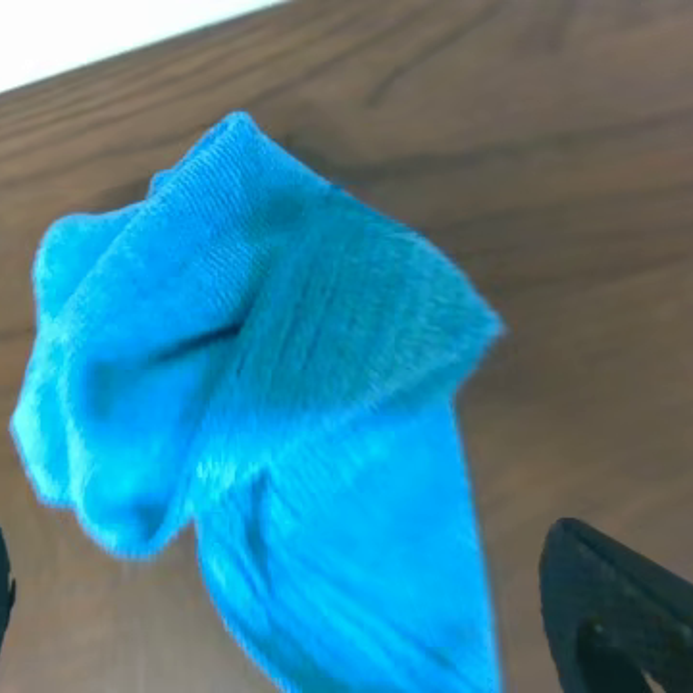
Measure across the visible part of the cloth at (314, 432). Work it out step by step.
Real size ≈ 17.4 cm
Edges: (50, 228), (482, 563)
Apparent size = √((482 − 50)² + (563 − 228)²) = 547 px
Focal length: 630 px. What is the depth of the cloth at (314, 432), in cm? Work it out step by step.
Distance from the camera = focal length × real size ÷ apparent size = 630 × 17.4 ÷ 547 = 20.0 cm
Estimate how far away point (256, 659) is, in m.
0.200
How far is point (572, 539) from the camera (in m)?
0.088
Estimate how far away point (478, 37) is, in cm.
25.3
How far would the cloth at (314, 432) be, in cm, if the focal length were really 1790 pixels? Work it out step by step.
Distance from the camera = focal length × real size ÷ apparent size = 1790 × 17.4 ÷ 547 = 56.9 cm
